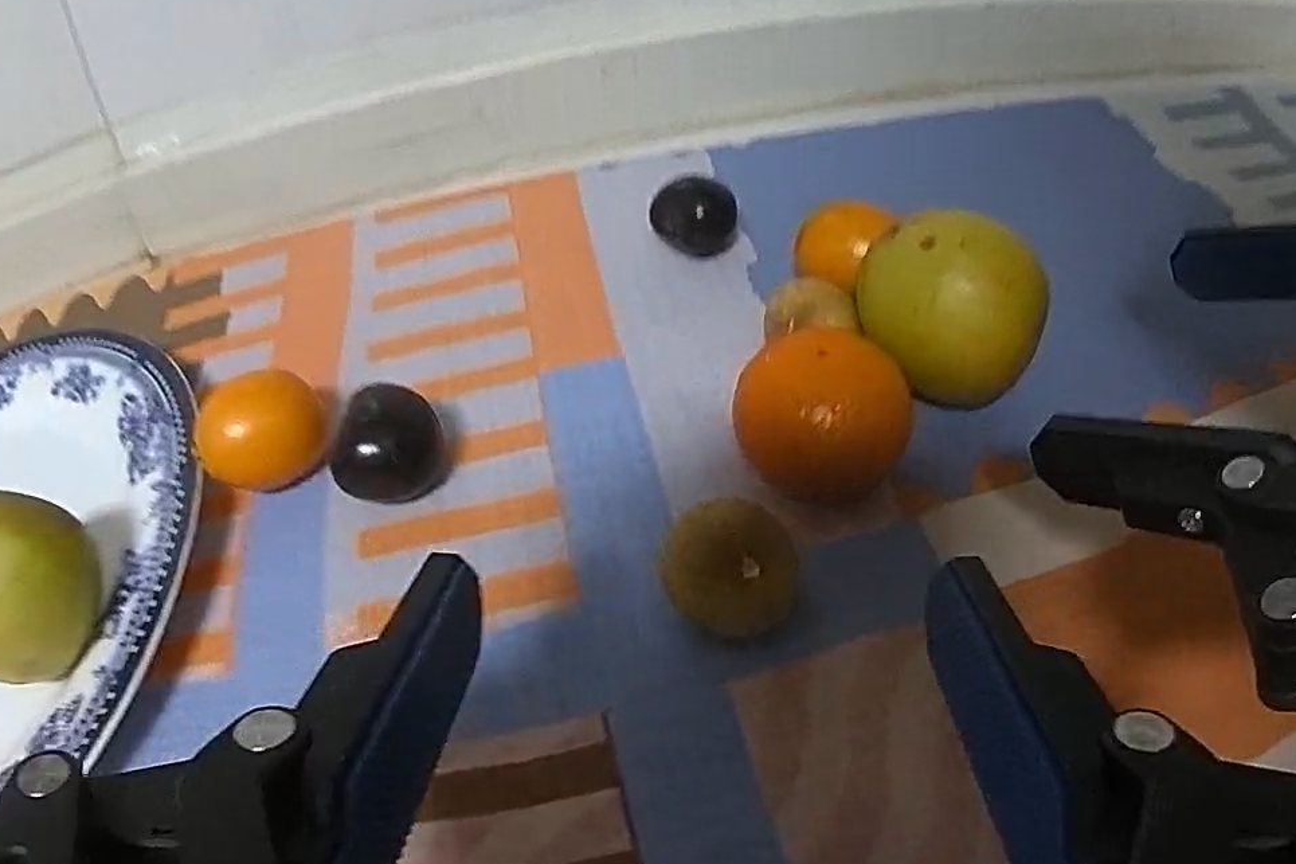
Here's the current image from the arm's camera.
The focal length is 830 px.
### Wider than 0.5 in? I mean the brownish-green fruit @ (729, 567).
Yes.

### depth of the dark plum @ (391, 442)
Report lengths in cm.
Estimated at 18.6 cm.

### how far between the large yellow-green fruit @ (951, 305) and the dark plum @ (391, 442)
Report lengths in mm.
It comes to 135 mm.

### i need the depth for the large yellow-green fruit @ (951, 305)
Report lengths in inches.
7.2 in or so.

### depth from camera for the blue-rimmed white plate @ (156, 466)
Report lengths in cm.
Roughly 19.4 cm from the viewpoint.

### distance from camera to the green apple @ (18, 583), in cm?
Looks like 13.3 cm.

